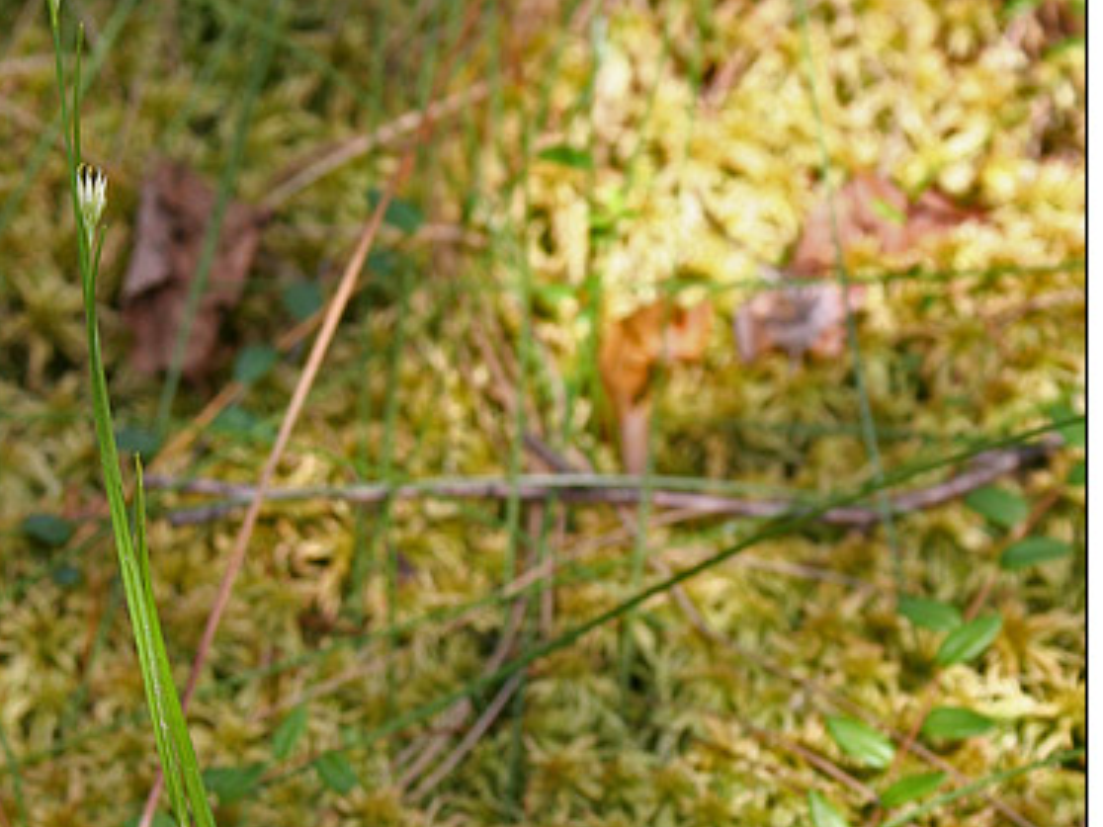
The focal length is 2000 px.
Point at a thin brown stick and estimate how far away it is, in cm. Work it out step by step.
Pixel: (606, 496)
Edge pixels: (152, 487), (1051, 452)
Span in the image = sqrt((1051 - 152)^2 + (487 - 452)^2) = 900 px
True span ≈ 19.0 cm
Distance from the camera = focal length * true span / span in the image = 2000 * 19.0 / 900 = 42.2 cm
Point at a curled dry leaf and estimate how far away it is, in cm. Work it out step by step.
Pixel: (822, 259)
Edge pixels: (742, 357), (938, 191)
Span in the image = sqrt((938 - 742)^2 + (357 - 191)^2) = 257 px
True span ≈ 5.7 cm
Distance from the camera = focal length * true span / span in the image = 2000 * 5.7 / 257 = 44.4 cm
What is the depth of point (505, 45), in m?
0.46
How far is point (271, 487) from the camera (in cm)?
43.0
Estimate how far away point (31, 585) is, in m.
0.43
